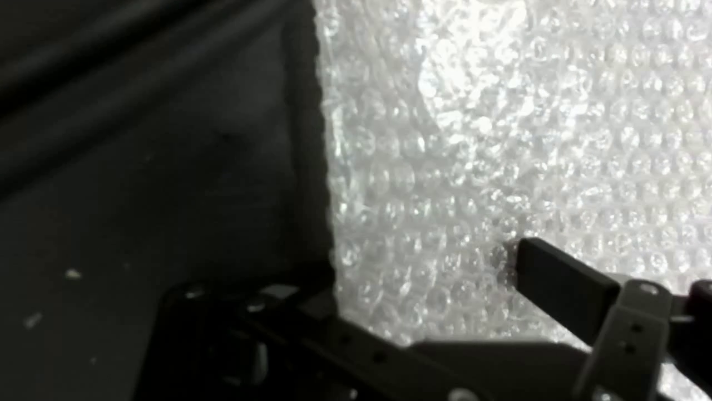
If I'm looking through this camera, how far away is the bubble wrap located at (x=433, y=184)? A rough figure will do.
0.15 m.

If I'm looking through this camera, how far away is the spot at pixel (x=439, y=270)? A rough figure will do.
0.15 m.

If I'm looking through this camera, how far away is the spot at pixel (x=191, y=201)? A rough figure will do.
0.14 m.

